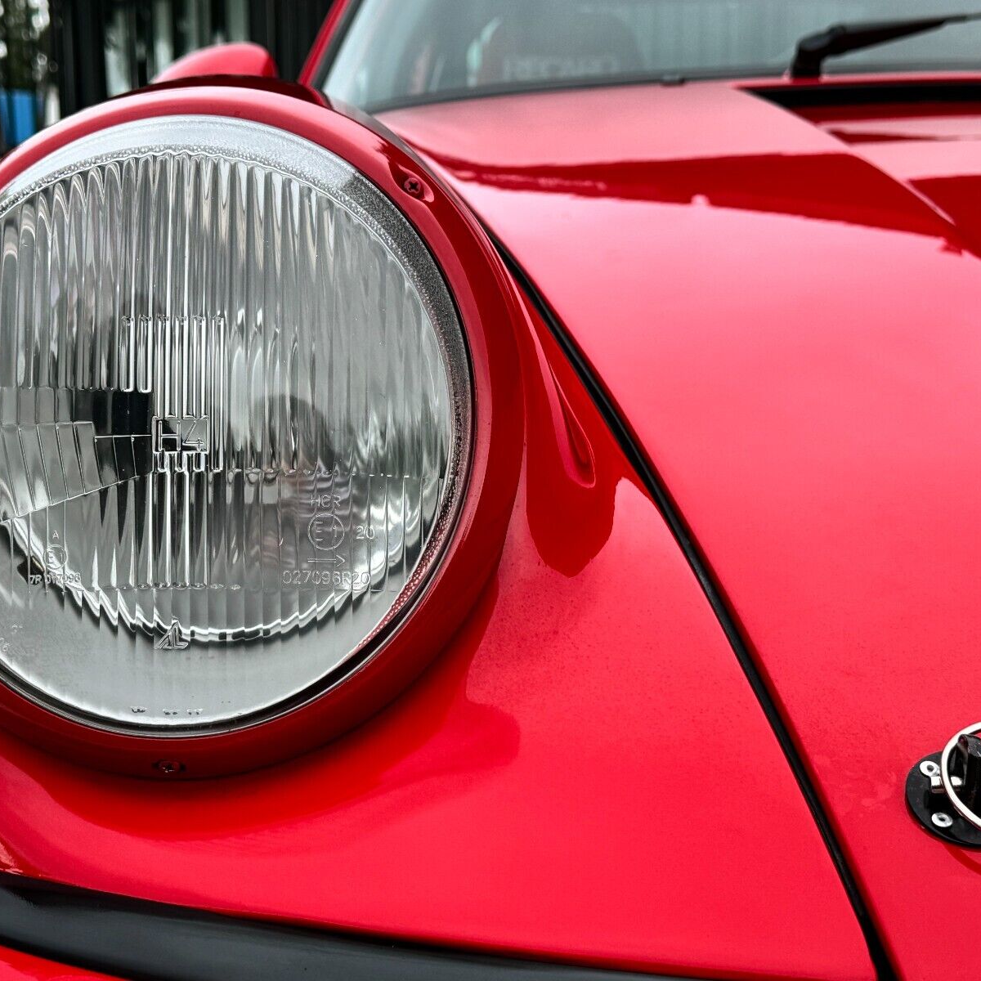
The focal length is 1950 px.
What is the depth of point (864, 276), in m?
0.650
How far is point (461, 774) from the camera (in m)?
0.552
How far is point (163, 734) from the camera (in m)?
0.556
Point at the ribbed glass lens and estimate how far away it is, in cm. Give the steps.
Location: (182, 425)
Edge pixels: (88, 718), (276, 132)
Size in the image = √((276 − 88)² + (718 − 132)²) = 615 px
Physical size ≈ 18.0 cm
Depth = focal length × physical size / size in the image = 1950 × 18.0 / 615 = 57.1 cm
